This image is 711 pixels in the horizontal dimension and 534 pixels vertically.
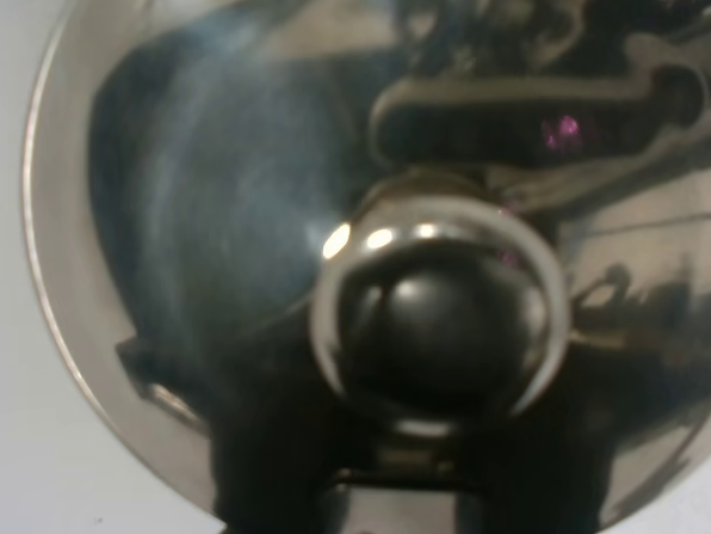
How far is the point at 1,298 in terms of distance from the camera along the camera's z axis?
0.370 meters

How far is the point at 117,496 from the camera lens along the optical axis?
1.219 feet

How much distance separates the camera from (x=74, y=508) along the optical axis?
14.54 inches

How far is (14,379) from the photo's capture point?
0.368 m

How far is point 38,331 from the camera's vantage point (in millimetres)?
371

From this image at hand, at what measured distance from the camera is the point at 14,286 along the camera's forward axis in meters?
0.372

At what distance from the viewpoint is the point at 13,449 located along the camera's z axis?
0.366 meters
